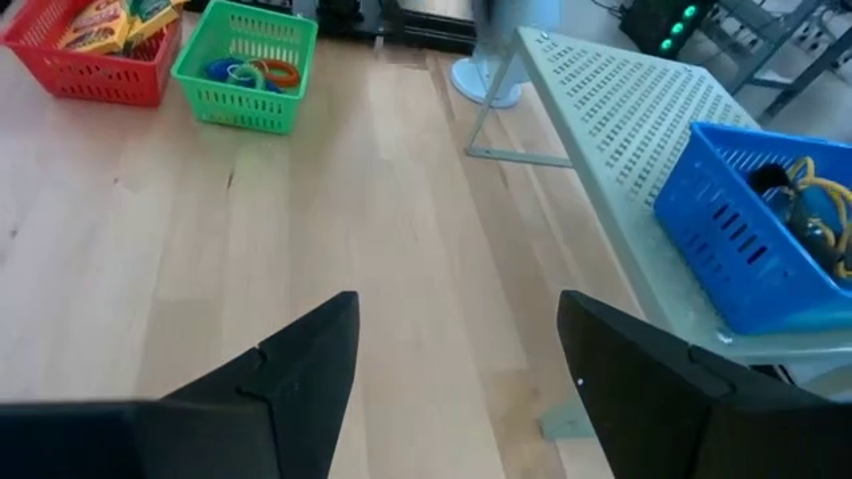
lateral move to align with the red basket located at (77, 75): Left by 320 millimetres
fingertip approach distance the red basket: 311 millimetres
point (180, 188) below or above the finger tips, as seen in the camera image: Above
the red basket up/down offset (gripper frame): Up by 56 millimetres
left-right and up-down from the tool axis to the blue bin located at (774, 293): Right by 153 millimetres and down by 40 millimetres
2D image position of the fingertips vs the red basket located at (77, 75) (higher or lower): Lower
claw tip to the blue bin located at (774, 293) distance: 179 millimetres
